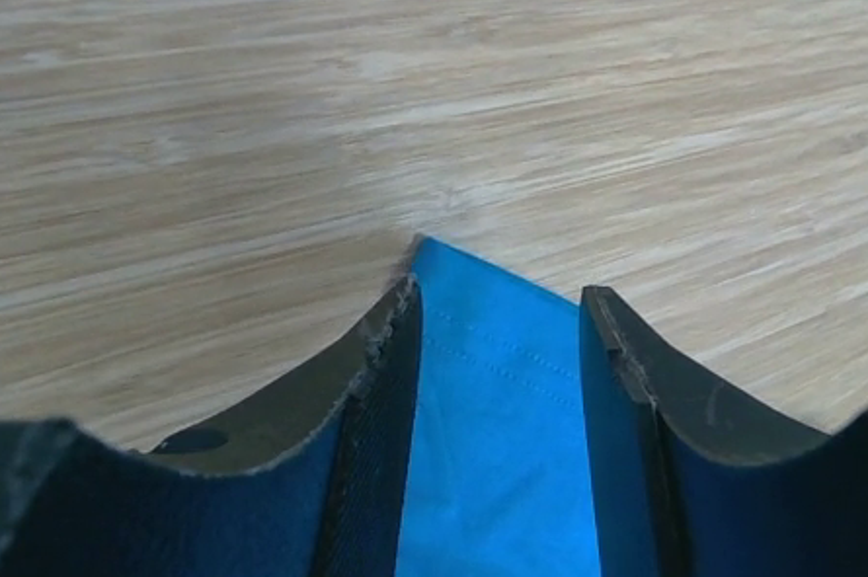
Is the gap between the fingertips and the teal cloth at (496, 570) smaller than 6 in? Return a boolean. True
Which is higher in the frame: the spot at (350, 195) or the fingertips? The spot at (350, 195)
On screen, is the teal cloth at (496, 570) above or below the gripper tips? Below
